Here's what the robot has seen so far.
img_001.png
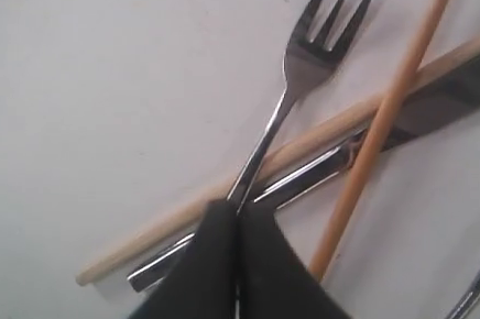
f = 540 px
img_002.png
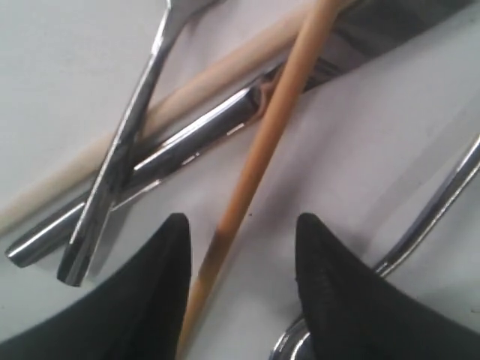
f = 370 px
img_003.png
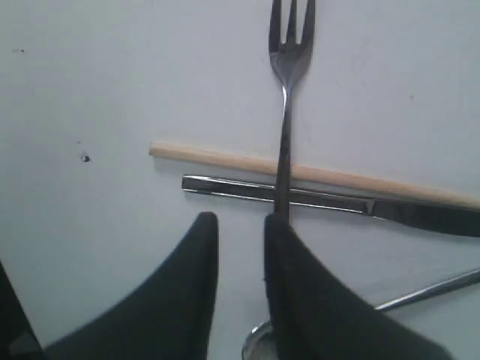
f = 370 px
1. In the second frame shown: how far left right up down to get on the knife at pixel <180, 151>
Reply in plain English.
Move 2.0cm to the left and 3.2cm up to align with the knife at pixel <180, 151>.
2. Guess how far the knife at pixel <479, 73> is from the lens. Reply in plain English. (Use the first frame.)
The knife at pixel <479, 73> sits about 21.8cm away.
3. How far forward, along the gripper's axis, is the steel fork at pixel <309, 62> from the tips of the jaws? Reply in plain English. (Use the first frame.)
Around 12.1cm to go.
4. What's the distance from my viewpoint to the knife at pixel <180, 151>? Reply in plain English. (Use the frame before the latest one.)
Estimated at 13.1cm.
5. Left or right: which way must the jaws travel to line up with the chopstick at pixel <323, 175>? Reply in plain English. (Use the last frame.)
Right, I think.
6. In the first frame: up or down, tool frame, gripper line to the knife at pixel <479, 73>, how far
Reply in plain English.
About 1.9cm up.
